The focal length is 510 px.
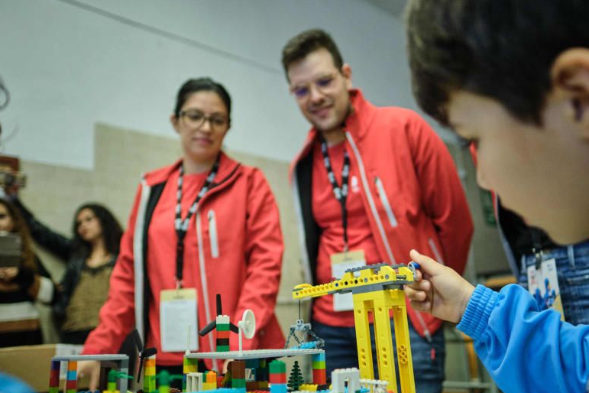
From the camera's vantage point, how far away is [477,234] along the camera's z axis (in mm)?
3677

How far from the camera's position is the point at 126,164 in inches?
112

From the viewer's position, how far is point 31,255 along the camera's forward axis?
2424mm

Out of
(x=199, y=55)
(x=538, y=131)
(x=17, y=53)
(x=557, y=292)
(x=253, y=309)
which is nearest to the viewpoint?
(x=538, y=131)

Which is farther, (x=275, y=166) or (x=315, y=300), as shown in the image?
(x=275, y=166)

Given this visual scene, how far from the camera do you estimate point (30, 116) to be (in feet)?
8.51

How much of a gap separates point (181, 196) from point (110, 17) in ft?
5.48

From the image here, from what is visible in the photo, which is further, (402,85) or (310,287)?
(402,85)

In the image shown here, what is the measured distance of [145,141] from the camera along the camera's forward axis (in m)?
2.94

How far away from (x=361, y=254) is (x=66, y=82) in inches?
78.7

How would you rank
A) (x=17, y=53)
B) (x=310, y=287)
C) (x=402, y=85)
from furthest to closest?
(x=402, y=85) → (x=17, y=53) → (x=310, y=287)

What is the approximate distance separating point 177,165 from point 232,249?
18.3 inches

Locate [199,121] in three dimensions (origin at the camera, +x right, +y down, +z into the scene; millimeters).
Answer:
(-338, -264, 1846)

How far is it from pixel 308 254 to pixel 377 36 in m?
2.91

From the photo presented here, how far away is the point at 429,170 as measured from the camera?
1.64 m

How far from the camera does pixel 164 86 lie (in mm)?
3064

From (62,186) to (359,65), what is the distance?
2329mm

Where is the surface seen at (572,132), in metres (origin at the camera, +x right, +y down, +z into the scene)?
(0.26, -0.06, 0.47)

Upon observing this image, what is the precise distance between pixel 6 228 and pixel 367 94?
2.54 metres

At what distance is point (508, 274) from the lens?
3.87 m

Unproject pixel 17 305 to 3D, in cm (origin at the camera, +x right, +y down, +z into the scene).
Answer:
(-122, 48, 229)

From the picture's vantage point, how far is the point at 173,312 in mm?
1500

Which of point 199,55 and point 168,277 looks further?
point 199,55
